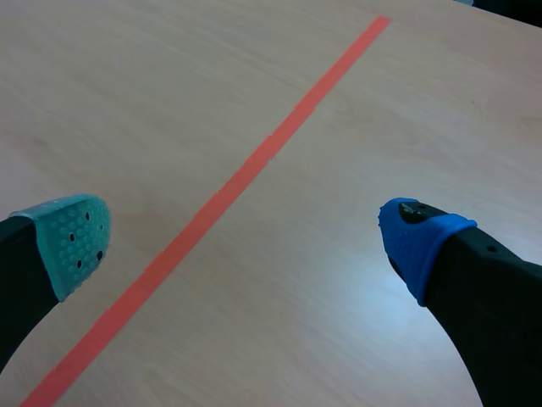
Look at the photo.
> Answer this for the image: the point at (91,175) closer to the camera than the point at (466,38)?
Yes.
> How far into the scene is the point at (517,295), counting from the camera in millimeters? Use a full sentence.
Looking through the camera, the point at (517,295) is about 63 millimetres away.
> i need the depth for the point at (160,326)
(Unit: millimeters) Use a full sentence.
Relative to the camera, the point at (160,326) sits at a depth of 275 millimetres.
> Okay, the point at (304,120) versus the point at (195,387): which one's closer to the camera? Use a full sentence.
Checking the point at (304,120) against the point at (195,387), the one with less depth is the point at (195,387).
